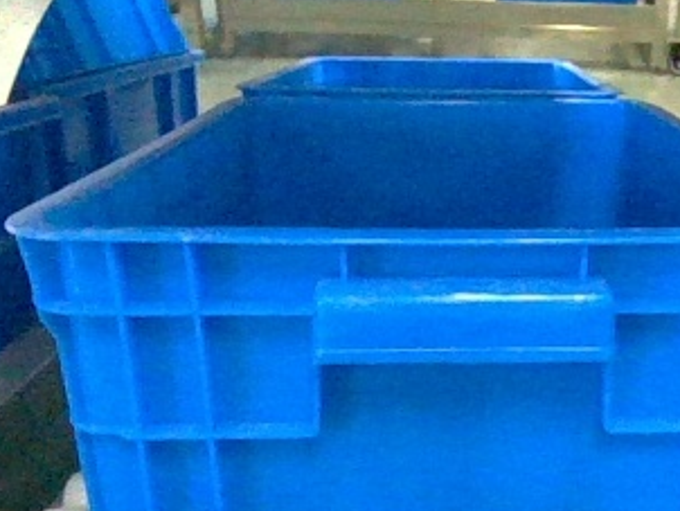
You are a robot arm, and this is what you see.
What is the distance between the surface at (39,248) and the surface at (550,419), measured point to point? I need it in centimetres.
18.7 centimetres.
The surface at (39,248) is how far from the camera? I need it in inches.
13.0 inches.
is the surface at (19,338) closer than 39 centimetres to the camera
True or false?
False.
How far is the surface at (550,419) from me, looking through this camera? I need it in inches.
13.0 inches.
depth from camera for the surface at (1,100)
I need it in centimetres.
68.0 centimetres.
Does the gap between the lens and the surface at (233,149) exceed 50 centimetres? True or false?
True.
